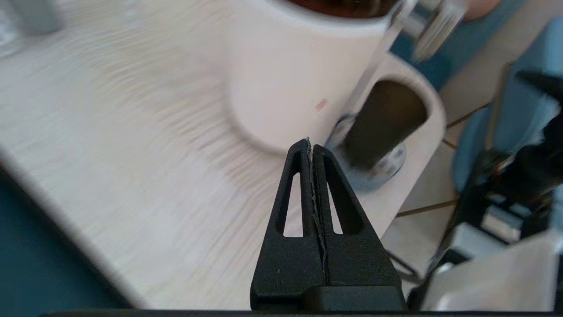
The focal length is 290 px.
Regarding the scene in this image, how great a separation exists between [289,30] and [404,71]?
434mm

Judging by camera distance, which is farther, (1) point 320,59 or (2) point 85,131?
(2) point 85,131

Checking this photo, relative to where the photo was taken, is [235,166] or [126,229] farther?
[235,166]

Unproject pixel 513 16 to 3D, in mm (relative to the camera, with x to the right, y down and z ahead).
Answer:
(884, -547, 1079)

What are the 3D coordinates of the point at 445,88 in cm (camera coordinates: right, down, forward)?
(80.3, -35.5, 139.6)

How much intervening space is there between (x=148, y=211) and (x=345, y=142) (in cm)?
29.4

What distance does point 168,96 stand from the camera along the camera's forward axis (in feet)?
1.591

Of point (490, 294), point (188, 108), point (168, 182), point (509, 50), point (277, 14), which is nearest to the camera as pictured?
point (277, 14)

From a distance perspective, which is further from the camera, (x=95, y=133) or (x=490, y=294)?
(x=95, y=133)

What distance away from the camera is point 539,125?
2.329ft

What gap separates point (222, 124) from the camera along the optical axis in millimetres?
474

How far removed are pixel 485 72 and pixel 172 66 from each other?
52.99 inches

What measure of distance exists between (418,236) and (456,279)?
865mm

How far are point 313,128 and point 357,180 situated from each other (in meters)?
0.101

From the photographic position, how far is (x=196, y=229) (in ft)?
1.259

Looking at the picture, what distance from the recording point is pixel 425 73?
1206 millimetres

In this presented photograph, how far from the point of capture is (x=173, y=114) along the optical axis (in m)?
0.469

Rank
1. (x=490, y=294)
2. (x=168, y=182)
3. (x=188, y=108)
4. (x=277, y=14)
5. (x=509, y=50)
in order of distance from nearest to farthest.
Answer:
1. (x=277, y=14)
2. (x=490, y=294)
3. (x=168, y=182)
4. (x=188, y=108)
5. (x=509, y=50)

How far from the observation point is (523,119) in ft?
2.481

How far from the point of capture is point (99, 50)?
511mm

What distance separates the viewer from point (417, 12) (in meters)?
0.283

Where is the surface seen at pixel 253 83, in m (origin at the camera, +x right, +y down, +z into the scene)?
(-0.036, -0.097, 0.357)

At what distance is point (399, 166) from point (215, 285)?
1.014ft
